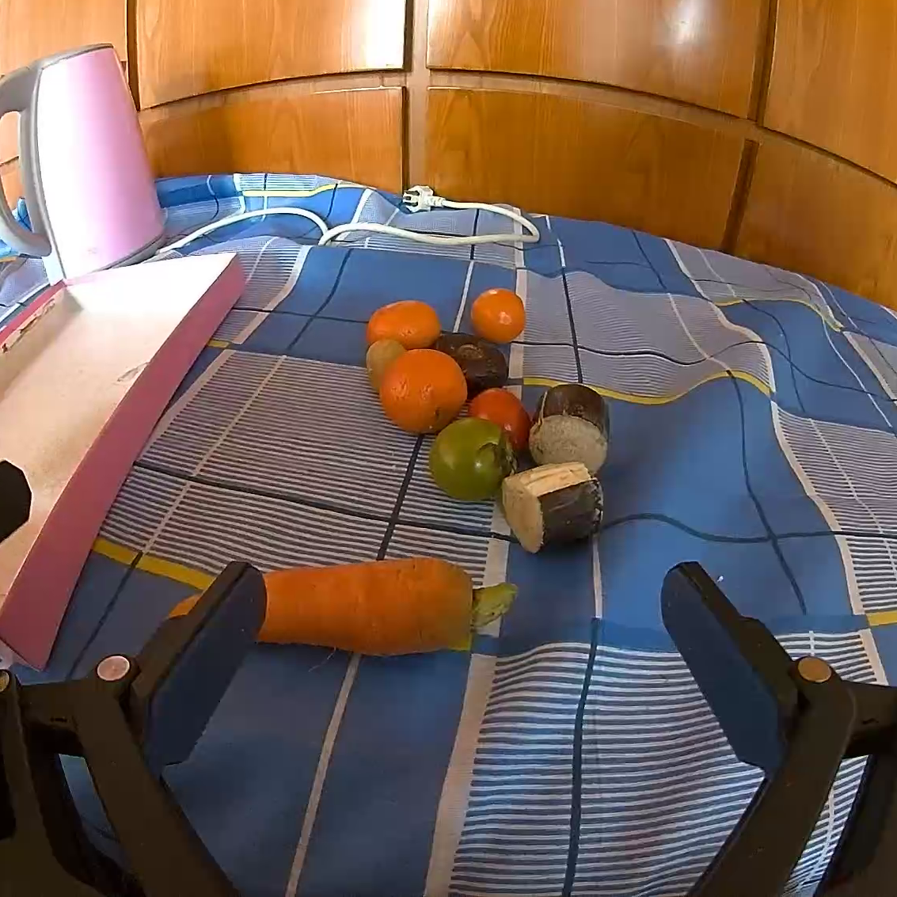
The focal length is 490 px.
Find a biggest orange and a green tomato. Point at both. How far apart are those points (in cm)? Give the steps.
Biggest orange: at (423, 384), depth ~ 21.7 cm
Green tomato: at (471, 455), depth ~ 18.8 cm
Offset in the image plane ~ 3.6 cm
Depth offset = 21.7 - 18.8 = 2.9 cm
Straight-line distance = sqrt(offset in the image plane**2 + depth offset**2) = sqrt(3.6**2 + 2.9**2) = 4.6 cm
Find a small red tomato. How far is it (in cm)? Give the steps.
Pixel: (497, 405)
Edge pixels: (479, 395), (528, 432)
Apparent size = sqrt((528 - 479)**2 + (432 - 395)**2) = 61 px
Real size ~ 2.8 cm
Distance from the camera = focal length * real size / apparent size = 490 * 2.8 / 61 = 22.5 cm
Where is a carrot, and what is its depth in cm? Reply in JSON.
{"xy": [404, 606], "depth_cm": 13.1}
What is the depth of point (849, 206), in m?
0.44
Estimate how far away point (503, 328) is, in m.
0.29
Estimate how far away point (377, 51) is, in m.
0.42
